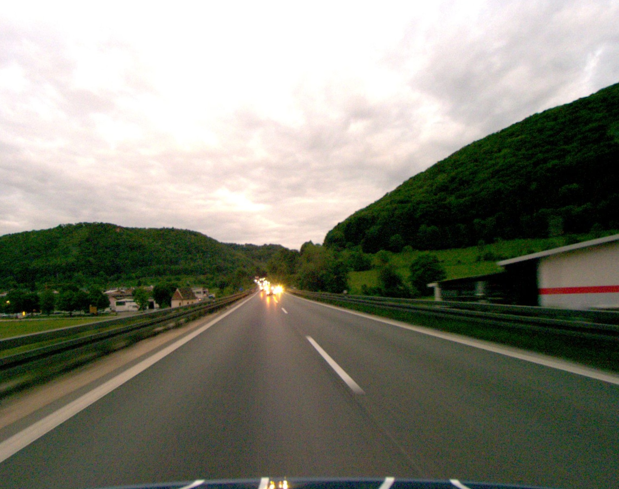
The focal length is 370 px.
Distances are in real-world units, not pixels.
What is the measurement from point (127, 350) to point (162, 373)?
4167 millimetres

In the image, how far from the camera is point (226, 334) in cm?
1328

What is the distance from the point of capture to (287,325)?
16204 millimetres

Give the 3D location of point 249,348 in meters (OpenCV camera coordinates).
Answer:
(-1.76, 2.94, 10.04)

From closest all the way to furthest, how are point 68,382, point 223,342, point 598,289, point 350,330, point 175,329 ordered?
point 68,382 → point 223,342 → point 350,330 → point 175,329 → point 598,289

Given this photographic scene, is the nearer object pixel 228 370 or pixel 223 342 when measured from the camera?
pixel 228 370

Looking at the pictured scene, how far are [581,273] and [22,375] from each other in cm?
4191

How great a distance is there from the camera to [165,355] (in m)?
9.17

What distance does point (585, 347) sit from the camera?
25.4 ft

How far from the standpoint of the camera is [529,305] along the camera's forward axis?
2018 inches

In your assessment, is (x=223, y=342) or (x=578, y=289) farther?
(x=578, y=289)

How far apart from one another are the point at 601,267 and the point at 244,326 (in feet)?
111

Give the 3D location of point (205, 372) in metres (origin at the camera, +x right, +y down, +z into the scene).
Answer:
(-2.16, 2.63, 7.16)

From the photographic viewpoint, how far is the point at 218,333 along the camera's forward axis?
13784mm

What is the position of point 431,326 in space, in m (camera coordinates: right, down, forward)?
(4.32, 3.00, 13.80)

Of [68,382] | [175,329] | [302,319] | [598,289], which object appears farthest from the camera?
[598,289]

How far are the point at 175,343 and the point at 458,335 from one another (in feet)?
29.2

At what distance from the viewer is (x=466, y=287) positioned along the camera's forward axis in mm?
55362

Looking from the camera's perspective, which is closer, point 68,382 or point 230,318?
point 68,382

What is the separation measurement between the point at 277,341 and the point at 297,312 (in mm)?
12841

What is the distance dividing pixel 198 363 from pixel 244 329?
685 cm

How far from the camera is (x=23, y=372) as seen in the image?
5.04 m

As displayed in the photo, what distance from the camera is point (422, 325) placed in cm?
1433
